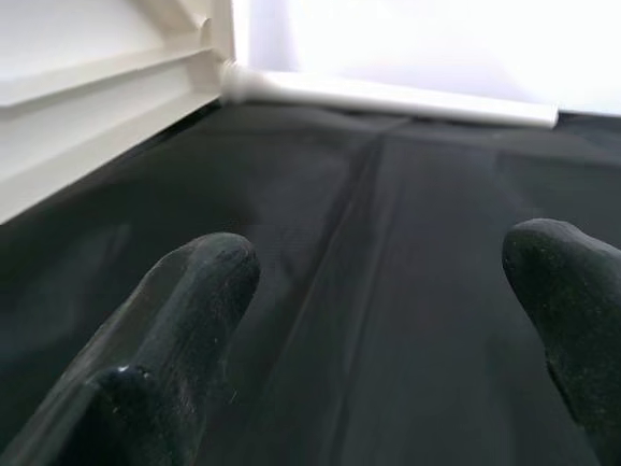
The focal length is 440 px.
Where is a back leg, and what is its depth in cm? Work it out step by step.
Location: (398, 99)
Edges: (222, 80), (556, 124)
Apparent size = √((556 − 222)² + (124 − 80)²) = 337 px
Physical size ≈ 39.7 cm
Depth = focal length × physical size ÷ apparent size = 440 × 39.7 ÷ 337 = 51.8 cm
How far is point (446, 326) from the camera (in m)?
0.162
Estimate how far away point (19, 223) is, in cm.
21.3
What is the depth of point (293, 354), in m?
0.145
